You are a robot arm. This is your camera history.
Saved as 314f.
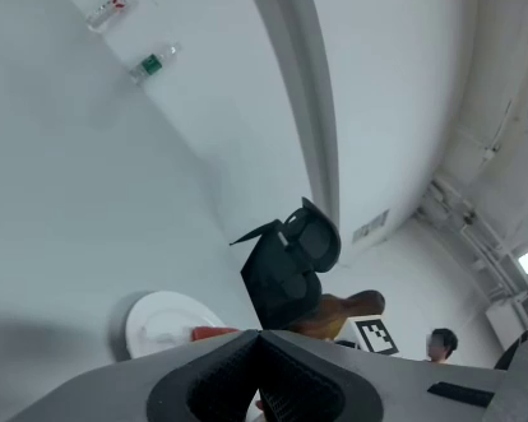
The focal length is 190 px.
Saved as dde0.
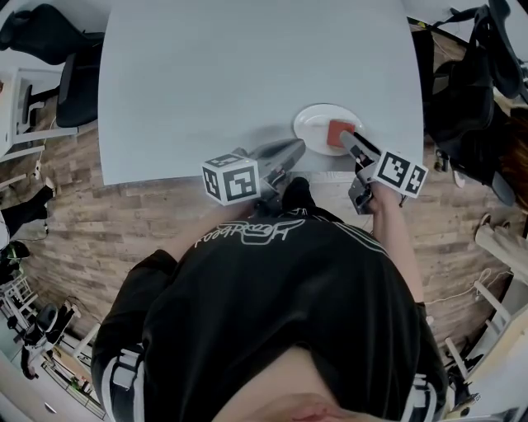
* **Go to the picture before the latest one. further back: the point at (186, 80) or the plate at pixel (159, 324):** The point at (186, 80).
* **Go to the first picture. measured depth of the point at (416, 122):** 48.5 inches.
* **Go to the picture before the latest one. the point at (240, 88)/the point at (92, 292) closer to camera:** The point at (92, 292).
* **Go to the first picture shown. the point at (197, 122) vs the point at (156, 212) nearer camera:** The point at (156, 212).
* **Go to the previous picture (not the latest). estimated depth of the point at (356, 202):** 62.9 inches.
